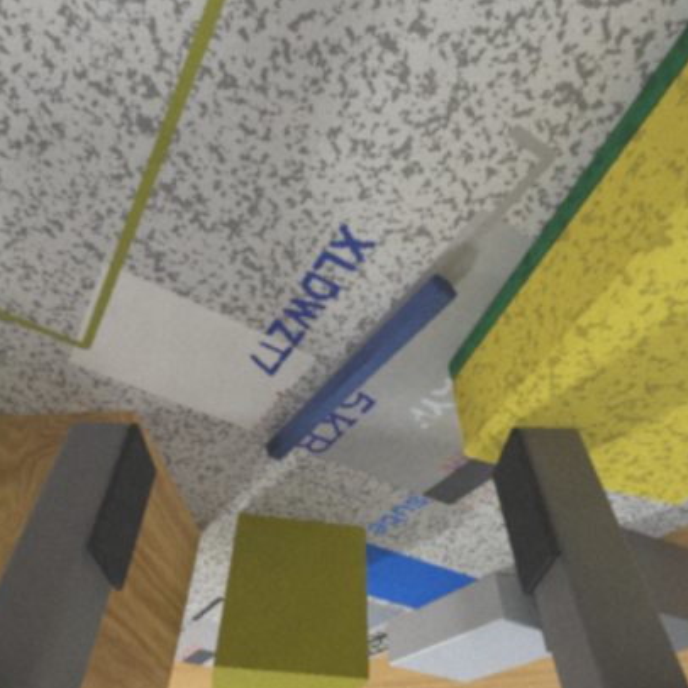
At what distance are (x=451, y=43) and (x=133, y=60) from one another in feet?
0.183

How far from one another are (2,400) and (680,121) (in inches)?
7.12

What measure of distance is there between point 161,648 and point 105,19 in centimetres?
17.6

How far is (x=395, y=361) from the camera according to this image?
0.142 meters

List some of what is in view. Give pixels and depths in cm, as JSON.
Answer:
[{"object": "box", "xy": [468, 632], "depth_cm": 22.8}, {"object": "sponge", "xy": [666, 268], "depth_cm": 8.4}]

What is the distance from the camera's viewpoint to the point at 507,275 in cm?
12.2

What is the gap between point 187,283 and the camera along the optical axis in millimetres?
124

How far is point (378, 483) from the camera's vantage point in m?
0.183

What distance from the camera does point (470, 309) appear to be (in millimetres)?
129

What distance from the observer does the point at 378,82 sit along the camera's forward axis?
0.309 feet

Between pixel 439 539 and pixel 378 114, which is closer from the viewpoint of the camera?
pixel 378 114

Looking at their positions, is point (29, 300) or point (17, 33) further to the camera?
point (29, 300)

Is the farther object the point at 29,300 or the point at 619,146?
the point at 29,300

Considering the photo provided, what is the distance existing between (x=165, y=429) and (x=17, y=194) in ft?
0.269

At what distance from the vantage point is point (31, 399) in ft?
0.503

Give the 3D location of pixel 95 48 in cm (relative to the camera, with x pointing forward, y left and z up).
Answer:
(9.0, 4.4, 5.2)

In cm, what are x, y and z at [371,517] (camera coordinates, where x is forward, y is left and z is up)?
(20.0, -1.1, -6.9)

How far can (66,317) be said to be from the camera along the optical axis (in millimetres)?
132
